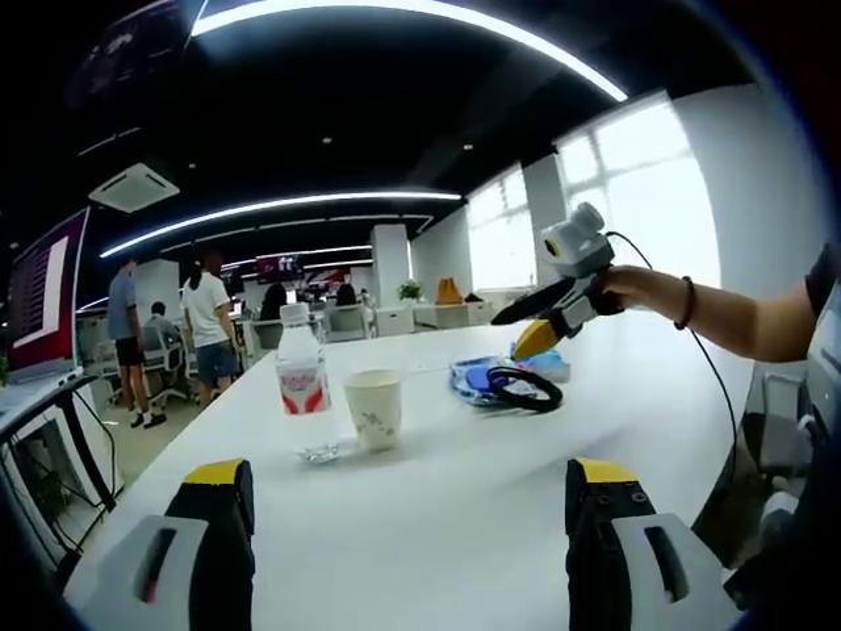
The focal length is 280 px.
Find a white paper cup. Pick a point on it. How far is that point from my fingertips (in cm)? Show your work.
Where the fingertips would meet: at (411, 440), depth ≈ 12.4 cm
White paper cup: at (372, 391), depth ≈ 29.6 cm
Ahead = object depth − fingertip depth = 29.6 − 12.4 = 17.2 cm
Right of the fingertips ≈ -4.6 cm
Down from the fingertips ≈ 1.3 cm
Distance = √(ahead² + right² + down²) = √(17.2² + (-4.6)² + 1.3²) = 17.9 cm
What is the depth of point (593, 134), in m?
1.915
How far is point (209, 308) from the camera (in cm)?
175.0
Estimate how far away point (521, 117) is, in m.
2.428
